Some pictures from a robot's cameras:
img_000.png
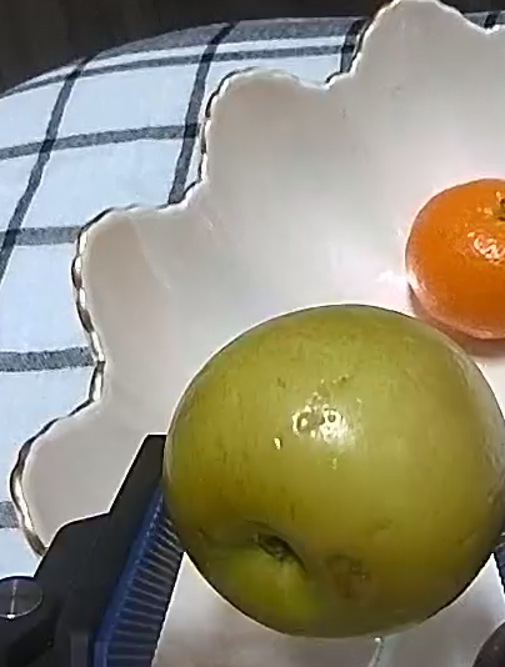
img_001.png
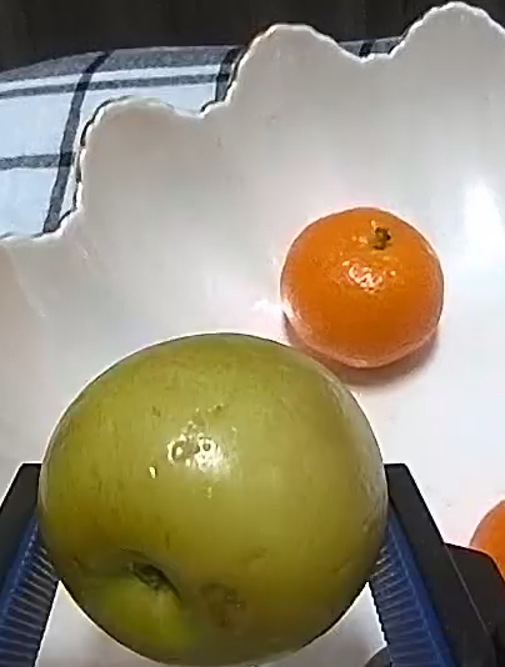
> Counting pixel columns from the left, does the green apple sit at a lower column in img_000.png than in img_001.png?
no
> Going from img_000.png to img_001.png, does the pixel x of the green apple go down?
yes
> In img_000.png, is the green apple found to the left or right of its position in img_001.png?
right
